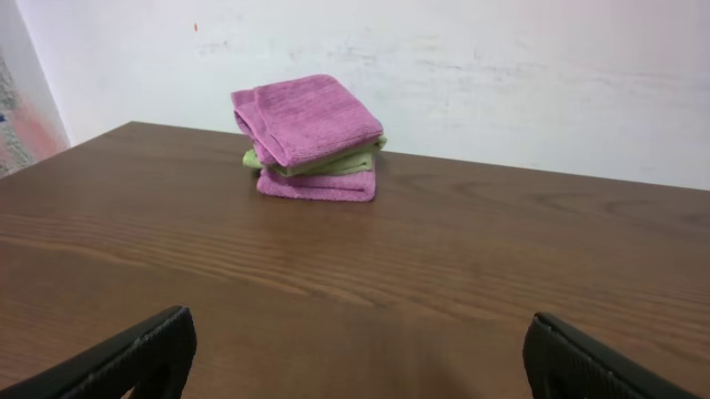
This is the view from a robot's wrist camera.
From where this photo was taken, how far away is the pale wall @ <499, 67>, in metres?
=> Close to 0.570 metres.
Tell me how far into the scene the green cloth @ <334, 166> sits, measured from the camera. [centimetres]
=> Around 48.0 centimetres.
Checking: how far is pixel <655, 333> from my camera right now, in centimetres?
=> Pixel <655, 333> sits about 31.1 centimetres away.
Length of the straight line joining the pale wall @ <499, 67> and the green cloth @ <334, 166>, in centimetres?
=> 32.0 centimetres
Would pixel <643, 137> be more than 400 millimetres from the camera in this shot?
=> yes
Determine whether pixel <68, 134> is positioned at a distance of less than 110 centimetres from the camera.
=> yes
